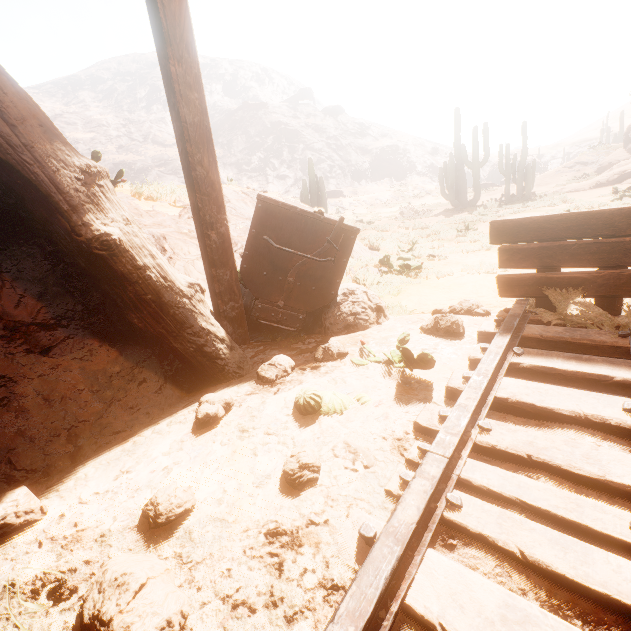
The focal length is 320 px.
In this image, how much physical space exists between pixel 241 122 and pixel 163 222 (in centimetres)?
6456

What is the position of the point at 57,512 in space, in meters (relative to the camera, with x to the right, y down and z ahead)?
(-1.15, 0.88, 1.42)

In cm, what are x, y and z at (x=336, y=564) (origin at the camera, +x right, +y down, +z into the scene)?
(7, 87, 111)

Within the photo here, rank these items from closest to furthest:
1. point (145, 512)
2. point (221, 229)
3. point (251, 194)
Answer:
1. point (145, 512)
2. point (221, 229)
3. point (251, 194)

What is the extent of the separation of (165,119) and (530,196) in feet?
231

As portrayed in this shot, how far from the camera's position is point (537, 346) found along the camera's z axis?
2299 millimetres

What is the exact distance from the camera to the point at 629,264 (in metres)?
2.15

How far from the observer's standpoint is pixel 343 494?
4.45ft

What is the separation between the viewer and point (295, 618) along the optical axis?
0.97 m

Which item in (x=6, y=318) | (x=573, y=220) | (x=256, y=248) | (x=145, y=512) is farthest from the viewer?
(x=256, y=248)

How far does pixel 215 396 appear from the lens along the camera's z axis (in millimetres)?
2028

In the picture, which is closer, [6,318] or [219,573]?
[219,573]

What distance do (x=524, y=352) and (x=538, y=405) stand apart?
1.87 ft

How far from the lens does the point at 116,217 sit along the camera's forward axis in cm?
184

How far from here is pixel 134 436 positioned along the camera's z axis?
6.18ft

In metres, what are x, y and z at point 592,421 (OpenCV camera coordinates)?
(1.30, 0.50, 1.50)

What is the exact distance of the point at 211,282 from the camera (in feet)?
9.63

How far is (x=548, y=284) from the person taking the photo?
2.49m

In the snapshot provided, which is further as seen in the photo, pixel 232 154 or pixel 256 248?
pixel 232 154

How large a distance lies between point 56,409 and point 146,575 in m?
1.17

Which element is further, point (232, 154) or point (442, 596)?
point (232, 154)

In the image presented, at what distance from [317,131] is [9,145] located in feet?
197

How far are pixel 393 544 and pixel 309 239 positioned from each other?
254 cm
